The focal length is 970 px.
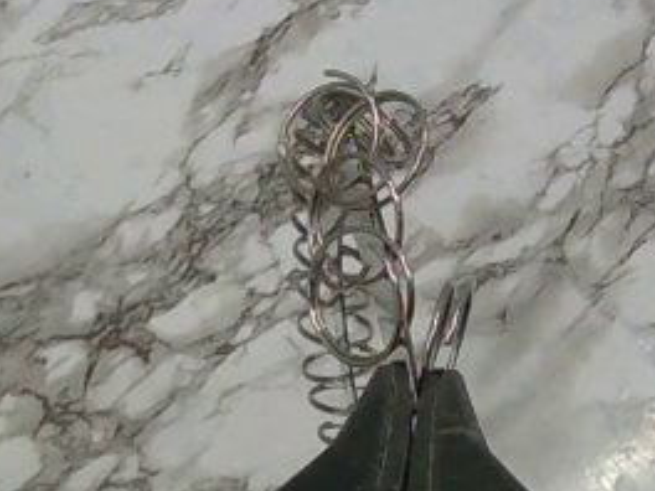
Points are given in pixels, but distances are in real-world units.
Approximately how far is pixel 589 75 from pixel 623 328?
5.00 inches

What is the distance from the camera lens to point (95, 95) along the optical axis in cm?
47.0

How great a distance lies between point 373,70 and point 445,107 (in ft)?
0.131

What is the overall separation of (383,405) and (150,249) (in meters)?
0.312

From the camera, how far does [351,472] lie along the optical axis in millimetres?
100

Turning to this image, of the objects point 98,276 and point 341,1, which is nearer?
point 98,276

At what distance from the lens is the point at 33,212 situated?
17.47 inches

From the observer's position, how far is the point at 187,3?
1.607 feet

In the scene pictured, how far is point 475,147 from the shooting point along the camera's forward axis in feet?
1.404

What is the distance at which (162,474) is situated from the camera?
37.8 centimetres

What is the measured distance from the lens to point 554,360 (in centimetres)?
37.6

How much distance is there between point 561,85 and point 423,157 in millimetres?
74

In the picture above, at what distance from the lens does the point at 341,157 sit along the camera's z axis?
1.419 feet

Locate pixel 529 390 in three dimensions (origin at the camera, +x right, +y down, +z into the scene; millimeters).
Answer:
(79, 57, 372)

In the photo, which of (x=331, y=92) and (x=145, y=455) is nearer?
(x=145, y=455)

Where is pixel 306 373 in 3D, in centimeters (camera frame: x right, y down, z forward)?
(-0.7, 5.1, 38.9)

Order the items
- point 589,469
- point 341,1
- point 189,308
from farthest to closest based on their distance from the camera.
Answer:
point 341,1 → point 189,308 → point 589,469

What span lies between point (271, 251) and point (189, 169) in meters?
0.057

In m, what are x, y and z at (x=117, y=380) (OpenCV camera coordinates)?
(-0.082, 0.054, 0.399)

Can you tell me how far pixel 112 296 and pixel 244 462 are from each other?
9.4 centimetres

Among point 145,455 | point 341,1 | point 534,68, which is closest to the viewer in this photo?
point 145,455

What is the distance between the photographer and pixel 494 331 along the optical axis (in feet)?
1.264
